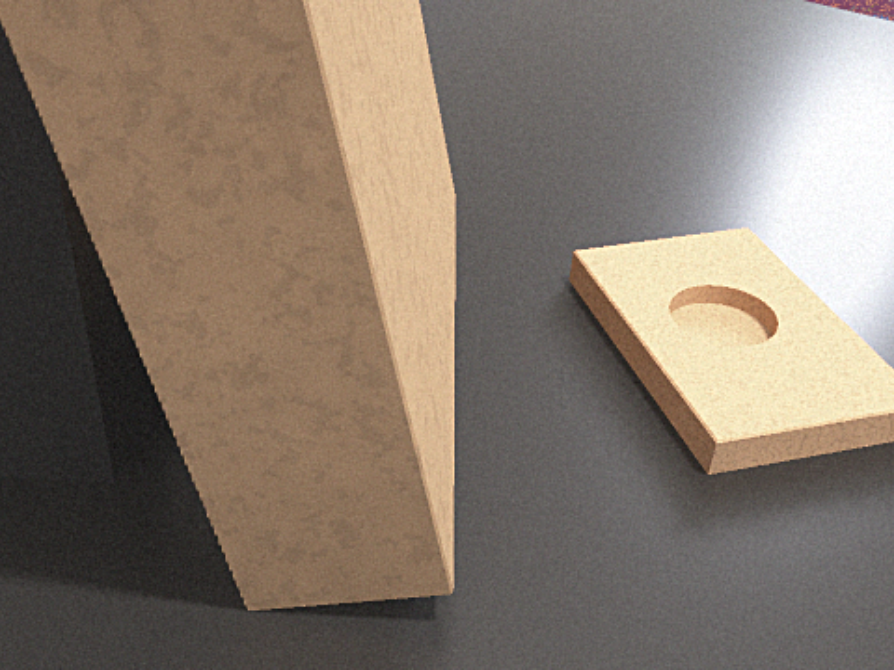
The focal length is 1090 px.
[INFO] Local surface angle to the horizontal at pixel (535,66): 0°
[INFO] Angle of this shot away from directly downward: 53°
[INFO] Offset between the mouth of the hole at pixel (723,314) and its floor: 0.2 in
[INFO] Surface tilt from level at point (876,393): 0°
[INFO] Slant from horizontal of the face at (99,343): 90°
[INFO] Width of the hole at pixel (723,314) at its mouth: 1.0 in
